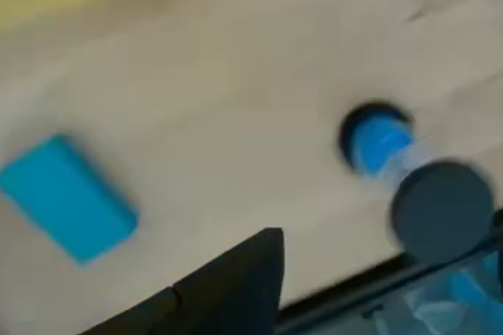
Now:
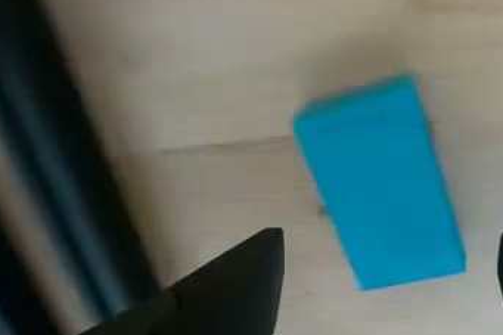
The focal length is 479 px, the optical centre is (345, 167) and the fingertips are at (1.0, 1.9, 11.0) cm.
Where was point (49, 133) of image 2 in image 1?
out of view
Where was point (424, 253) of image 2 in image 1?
[104, 229]
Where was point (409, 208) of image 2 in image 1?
[83, 205]
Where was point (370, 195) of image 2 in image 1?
[56, 204]
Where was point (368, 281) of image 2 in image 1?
[80, 256]
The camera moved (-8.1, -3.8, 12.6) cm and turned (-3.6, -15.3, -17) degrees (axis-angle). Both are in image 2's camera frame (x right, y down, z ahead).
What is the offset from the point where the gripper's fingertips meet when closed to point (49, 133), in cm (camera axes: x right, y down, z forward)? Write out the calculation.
In image 1: out of view, so can't triangulate
Estimated depth ≈ 14.6 cm
Right of the camera = (x - centre x) · depth / focal length = (49 - 345) · 14.6 / 479 = -9.0 cm
Down from the camera = (y - centre y) · depth / focal length = (133 - 167) · 14.6 / 479 = -1.0 cm
From the fingertips = (right, down, depth) - fingertips = (-9.0, -1.0, 14.6) - (1.0, 1.9, 11.0) = (-10.0, -2.9, 3.6) cm
Between the fingers? no
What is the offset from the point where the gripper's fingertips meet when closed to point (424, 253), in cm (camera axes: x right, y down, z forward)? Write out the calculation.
In image 1: (104, 229)
Lens distortion: small
Without the rotation = (104, 229) rotated by (3.6, 15.3, 17) degrees = (245, 146)
Disparity in x = 245 - 424 = -179 px
Pixels from centre = 245 - 345 = -100 px
Depth = (focal length · move right - pixels from centre · move ahead) / disparity = (479 · (-8.1) - (-100) · 12.6) / (-179) = (-3879.9 - (-1260)) / (-179) = -2619.9 / (-179) = 14.6 cm
Right of the camera = (x - centre x) · depth / focal length = (424 - 345) · 14.6 / 479 = 2.4 cm
Down from the camera = (y - centre y) · depth / focal length = (253 - 167) · 14.6 / 479 = 2.6 cm
From the fingertips = (right, down, depth) - fingertips = (2.4, 2.6, 14.6) - (1.0, 1.9, 11.0) = (1.4, 0.7, 3.6) cm
Between the fingers? no
